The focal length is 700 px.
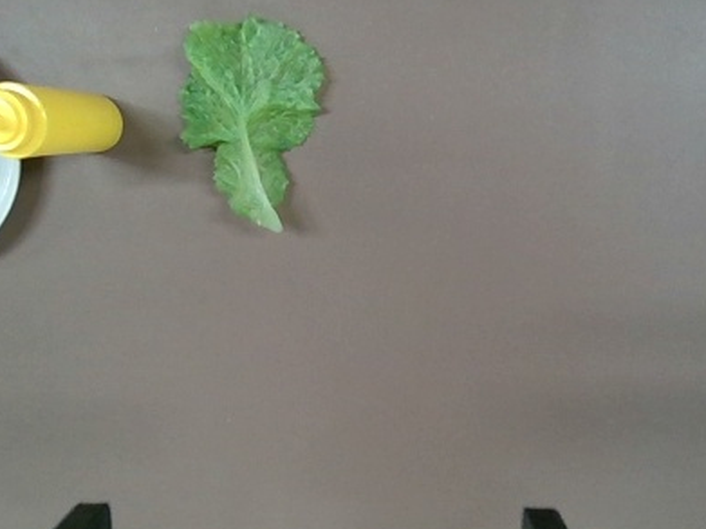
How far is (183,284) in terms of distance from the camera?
60.3 cm

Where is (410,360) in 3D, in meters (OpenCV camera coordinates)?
(0.050, 0.083, 0.604)

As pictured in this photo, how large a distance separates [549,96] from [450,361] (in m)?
0.236

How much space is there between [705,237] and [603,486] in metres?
0.236

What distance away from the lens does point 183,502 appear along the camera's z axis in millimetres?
638

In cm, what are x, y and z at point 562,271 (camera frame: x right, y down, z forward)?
(17.7, 0.6, 58.5)

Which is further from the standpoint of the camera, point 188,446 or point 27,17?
point 188,446

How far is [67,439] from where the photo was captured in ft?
2.077

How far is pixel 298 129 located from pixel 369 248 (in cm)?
11.4

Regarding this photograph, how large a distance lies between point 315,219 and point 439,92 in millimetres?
145

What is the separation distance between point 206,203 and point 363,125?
0.481 ft

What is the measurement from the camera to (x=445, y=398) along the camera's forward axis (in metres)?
0.608

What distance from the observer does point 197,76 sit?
567mm

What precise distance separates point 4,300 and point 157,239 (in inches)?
5.86

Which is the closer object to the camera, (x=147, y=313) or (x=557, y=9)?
(x=557, y=9)

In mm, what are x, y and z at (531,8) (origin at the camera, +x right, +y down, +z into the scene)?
(142, -204, 552)

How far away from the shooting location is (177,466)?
24.89 inches

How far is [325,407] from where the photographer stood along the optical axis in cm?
61.6

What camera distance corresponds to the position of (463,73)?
563 millimetres

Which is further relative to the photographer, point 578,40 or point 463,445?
point 463,445

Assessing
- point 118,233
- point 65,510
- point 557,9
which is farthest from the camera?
point 65,510

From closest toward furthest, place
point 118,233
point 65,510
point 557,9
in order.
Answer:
point 557,9, point 118,233, point 65,510

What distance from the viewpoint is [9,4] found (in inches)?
22.45
